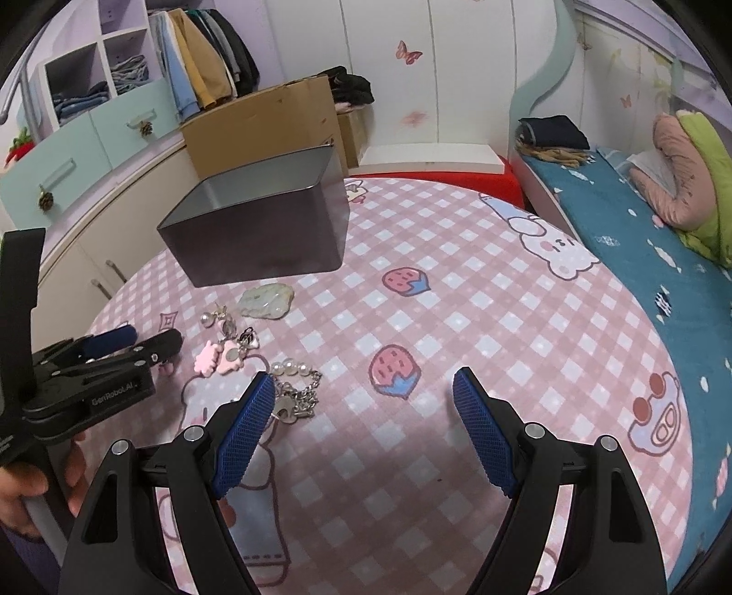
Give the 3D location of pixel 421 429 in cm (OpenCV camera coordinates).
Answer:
(2.9, 5.9, 12.3)

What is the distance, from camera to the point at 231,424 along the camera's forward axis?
7.7 cm

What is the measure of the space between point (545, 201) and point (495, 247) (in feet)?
3.095

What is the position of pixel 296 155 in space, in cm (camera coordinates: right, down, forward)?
(-5.7, -13.3, 22.3)

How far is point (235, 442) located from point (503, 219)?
24.8 centimetres

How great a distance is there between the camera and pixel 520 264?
0.595 ft

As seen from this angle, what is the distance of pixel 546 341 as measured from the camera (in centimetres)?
13.9

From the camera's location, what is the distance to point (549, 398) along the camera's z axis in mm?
117

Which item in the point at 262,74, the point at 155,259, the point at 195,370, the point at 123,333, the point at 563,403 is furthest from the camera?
the point at 262,74

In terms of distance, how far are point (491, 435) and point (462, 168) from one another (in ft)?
4.004

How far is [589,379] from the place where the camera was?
0.381 feet

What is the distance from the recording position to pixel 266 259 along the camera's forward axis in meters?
0.200

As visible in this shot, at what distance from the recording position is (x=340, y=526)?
0.317ft

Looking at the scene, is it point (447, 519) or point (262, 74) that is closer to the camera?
point (447, 519)

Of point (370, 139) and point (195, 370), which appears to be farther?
point (370, 139)

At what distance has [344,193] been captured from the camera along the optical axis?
23.5 centimetres

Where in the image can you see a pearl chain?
[298,389]

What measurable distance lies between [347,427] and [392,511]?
48 millimetres
